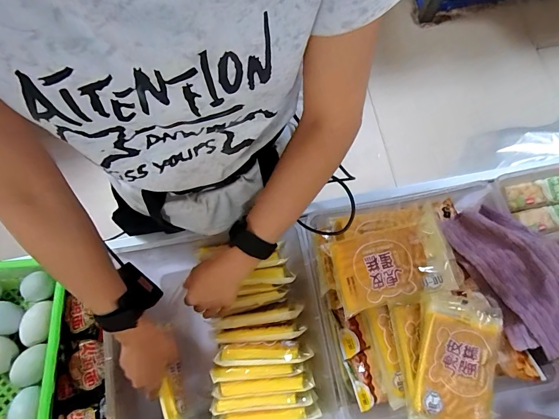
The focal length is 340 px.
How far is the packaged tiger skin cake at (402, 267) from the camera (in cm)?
45.5
